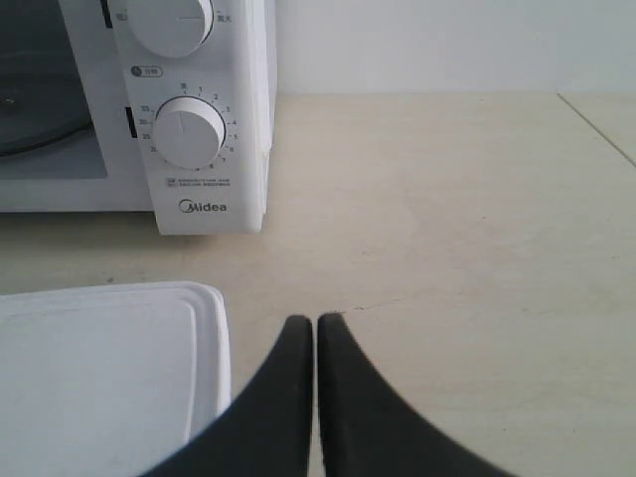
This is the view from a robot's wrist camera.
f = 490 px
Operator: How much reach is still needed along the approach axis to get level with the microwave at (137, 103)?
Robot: 22.3 cm
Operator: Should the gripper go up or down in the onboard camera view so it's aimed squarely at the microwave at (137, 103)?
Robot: Up
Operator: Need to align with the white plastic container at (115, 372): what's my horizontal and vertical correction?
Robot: 12.5 cm to the left, 12.4 cm down
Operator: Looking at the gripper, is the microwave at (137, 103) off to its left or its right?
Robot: Left
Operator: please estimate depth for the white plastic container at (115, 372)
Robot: 30.8 cm
